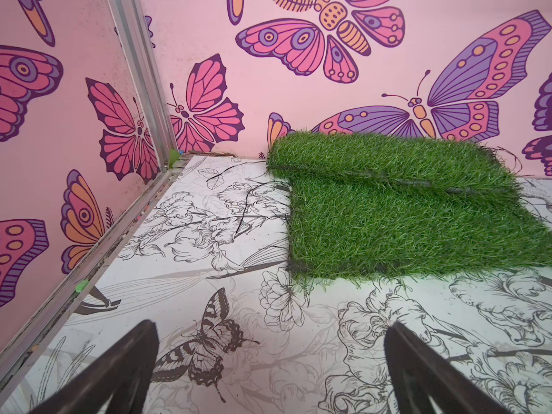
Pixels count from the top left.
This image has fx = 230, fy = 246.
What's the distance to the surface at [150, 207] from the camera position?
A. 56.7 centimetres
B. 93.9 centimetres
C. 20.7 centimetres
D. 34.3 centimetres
D.

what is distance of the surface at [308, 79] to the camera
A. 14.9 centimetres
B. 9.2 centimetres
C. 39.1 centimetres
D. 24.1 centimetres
C.

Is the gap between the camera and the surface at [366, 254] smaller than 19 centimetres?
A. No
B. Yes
A.

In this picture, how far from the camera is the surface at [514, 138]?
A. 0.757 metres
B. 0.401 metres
B.

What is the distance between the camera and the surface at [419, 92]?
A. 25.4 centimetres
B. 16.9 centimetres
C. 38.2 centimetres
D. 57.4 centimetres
C.

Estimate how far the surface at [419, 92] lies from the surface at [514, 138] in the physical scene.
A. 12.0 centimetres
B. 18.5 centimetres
B.

